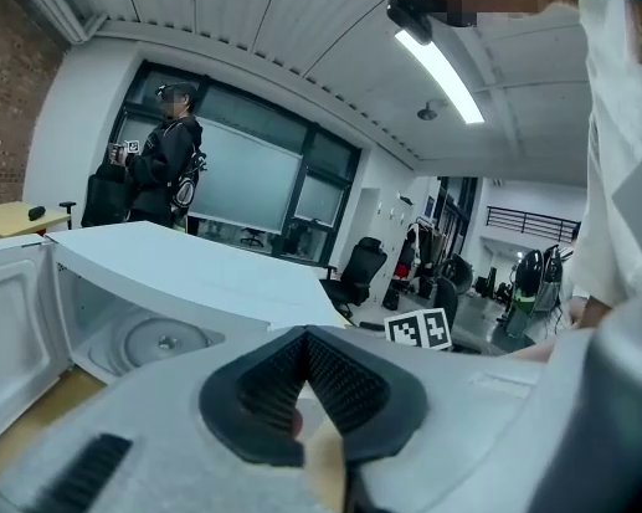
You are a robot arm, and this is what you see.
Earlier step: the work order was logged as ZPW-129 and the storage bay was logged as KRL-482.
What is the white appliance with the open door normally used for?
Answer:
Heating food
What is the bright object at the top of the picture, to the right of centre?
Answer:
It is a long ceiling light.
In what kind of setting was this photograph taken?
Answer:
An indoor office or workshop
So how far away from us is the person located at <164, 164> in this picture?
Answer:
The depth is 74 cm.
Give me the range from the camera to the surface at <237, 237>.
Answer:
Its depth is about 247 cm.
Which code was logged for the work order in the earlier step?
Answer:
ZPW-129
